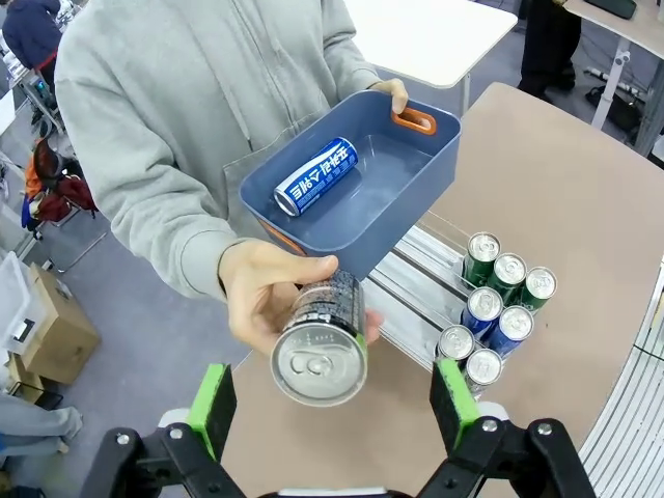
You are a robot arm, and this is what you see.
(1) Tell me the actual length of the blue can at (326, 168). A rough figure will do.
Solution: Probably 0.14 m.
